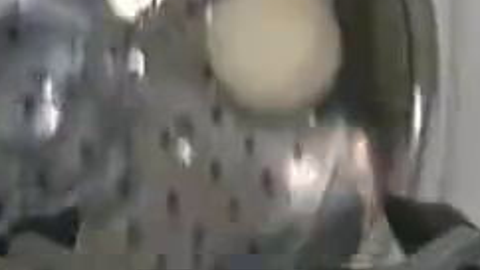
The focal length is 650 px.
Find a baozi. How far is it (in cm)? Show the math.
Position in the image: (274, 46)
Endpoints: (207, 41), (340, 41)
Span in pixels = 340 - 207 = 133 px
Physical span ≈ 6.8 cm
Depth = focal length · physical span / span in pixels = 650 · 6.8 / 133 = 33.2 cm
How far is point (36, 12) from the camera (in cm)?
32.4
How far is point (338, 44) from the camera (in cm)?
33.7
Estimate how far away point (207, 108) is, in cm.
34.7
